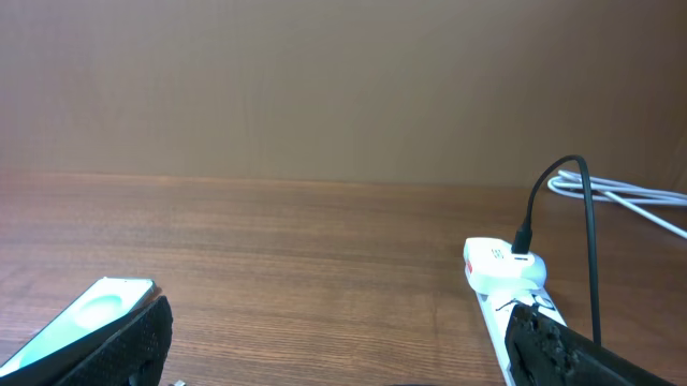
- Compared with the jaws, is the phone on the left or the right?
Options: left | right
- left
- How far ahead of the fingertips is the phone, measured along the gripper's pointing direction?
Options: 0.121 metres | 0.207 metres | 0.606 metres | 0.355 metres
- 0.207 metres
